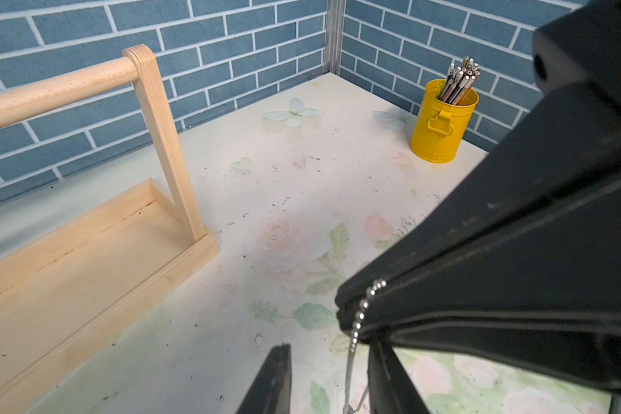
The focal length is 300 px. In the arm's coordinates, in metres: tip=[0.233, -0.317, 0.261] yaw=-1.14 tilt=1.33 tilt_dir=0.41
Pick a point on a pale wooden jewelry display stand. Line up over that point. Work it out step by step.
Pale wooden jewelry display stand: at (4, 334)
Spot straight below the gripper: (329, 348)
Error right in the picture: about -0.319 m
Error up in the picture: about 0.099 m
Picture right, in the arm's axes = (cos(yaw), sin(yaw)) = (cos(-1.14), sin(-1.14)) = (0.418, -0.909)
Picture up, in the arm's axes = (-sin(yaw), cos(yaw)) = (0.909, 0.418)
Move = error right * picture right + error up * picture up = -0.319 * (0.418, -0.909) + 0.099 * (0.909, 0.418) = (-0.043, 0.331) m
Goal = tip + move = (0.233, -0.317) + (-0.043, 0.331) = (0.190, 0.014) m
Distance to move = sqrt((-0.043)^2 + 0.331^2) = 0.334 m
Lined up already (within 0.02 m)? 0.334 >= 0.02, so no
